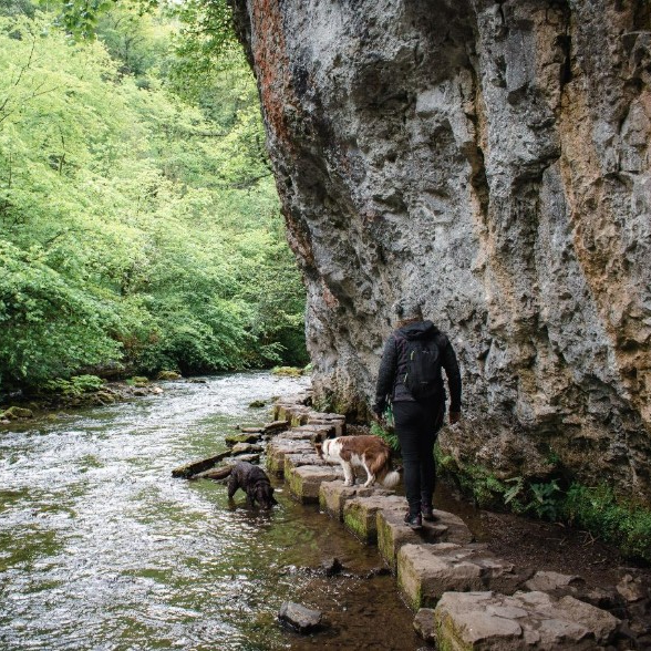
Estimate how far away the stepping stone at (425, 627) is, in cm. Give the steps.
Edges: (426, 608), (428, 642)
Physical span: about 22.4 cm
Apparent span = sqrt((428 - 426)^2 + (642 - 608)^2) = 34 px
Focal length: about 580 px
Distance from the camera = focal length * physical span / apparent span = 580 * 22.4 / 34 = 382.1 cm
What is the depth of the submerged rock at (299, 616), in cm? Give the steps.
Edges: (278, 610), (320, 626)
Physical span: about 30.0 cm
Apparent span = sqrt((320 - 278)^2 + (626 - 610)^2) = 45 px
Distance from the camera = focal length * physical span / apparent span = 580 * 30.0 / 45 = 386.7 cm
